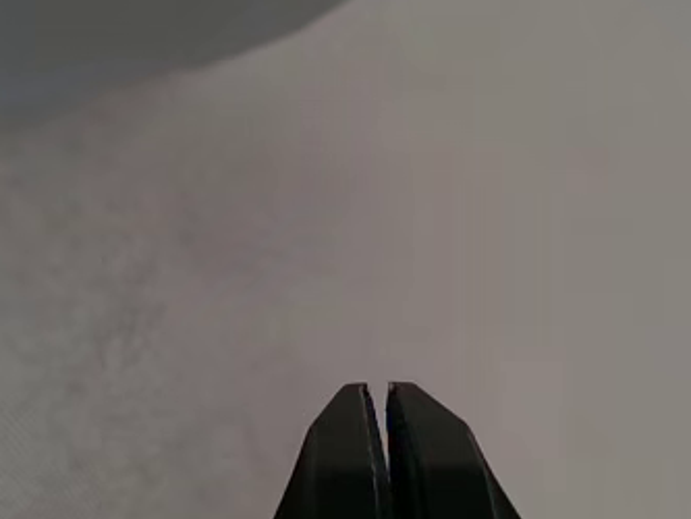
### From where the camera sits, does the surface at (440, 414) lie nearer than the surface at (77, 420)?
Yes.

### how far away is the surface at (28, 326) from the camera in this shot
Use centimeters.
Approx. 14.1 centimetres.

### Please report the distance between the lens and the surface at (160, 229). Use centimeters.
Approx. 15.7 centimetres.

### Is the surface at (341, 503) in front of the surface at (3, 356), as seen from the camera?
Yes.

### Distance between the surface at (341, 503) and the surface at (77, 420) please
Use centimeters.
Approx. 8.3 centimetres.

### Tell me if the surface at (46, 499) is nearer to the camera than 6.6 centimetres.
No.

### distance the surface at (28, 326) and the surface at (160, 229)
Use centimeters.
Approx. 3.1 centimetres.

